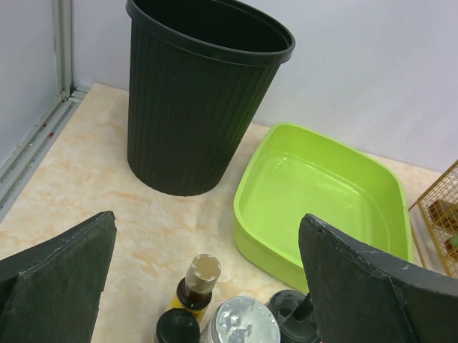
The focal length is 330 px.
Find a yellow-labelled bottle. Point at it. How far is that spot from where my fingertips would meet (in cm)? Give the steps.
Where the fingertips would meet: pixel (203, 222), depth ≈ 14.9 cm
Yellow-labelled bottle: pixel (193, 293), depth ≈ 30.4 cm
Ahead = object depth - fingertip depth = 30.4 - 14.9 = 15.5 cm
Right of the fingertips ≈ -1.0 cm
Down from the fingertips ≈ 8.8 cm
Distance = √(ahead² + right² + down²) = √(15.5² + (-1.0)² + 8.8²) = 17.9 cm
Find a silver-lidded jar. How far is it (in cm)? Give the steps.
Pixel: (241, 333)
Edges: (206, 327), (277, 327)
Size in pixels = 277 - 206 = 71 px
Actual size ≈ 6.0 cm
Distance = focal length · actual size / size in pixels = 330 · 6.0 / 71 = 27.9 cm
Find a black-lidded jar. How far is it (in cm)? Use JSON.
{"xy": [178, 332], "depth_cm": 29.1}
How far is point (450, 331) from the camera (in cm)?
5.6
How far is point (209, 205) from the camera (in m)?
0.561
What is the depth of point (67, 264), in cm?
9.9
